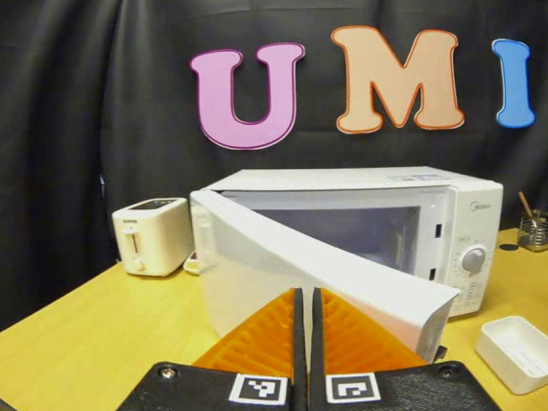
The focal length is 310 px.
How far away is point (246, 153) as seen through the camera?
2.461 feet

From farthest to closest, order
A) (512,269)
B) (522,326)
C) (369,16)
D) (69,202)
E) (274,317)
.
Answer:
(69,202) > (369,16) > (512,269) > (522,326) > (274,317)

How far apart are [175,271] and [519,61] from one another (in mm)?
1075

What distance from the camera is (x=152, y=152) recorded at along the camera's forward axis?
2.607 ft

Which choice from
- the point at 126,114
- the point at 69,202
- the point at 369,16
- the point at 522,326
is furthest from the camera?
the point at 126,114

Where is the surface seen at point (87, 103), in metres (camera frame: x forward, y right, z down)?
(0.714, -0.541, -0.298)

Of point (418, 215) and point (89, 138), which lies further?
point (89, 138)

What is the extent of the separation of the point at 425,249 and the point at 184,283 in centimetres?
45.0

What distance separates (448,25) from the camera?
1.847 feet

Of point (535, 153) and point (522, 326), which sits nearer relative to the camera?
point (522, 326)

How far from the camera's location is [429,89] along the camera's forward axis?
0.61 metres

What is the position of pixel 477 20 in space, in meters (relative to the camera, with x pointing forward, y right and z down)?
(0.544, 0.544, -0.545)

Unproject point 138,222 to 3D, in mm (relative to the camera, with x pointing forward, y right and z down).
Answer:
(579, -272, 47)

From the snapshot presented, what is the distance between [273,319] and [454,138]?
0.73 m

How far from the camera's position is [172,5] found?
27.19 inches

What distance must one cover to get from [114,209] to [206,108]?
1.426 feet

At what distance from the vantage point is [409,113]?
2.098 feet

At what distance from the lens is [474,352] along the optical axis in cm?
29.1

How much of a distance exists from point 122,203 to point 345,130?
0.66 meters

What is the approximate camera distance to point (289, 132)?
0.71 meters

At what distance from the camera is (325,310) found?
0.415 ft

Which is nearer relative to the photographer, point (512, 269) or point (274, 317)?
point (274, 317)

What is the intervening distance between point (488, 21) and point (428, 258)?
0.76 meters
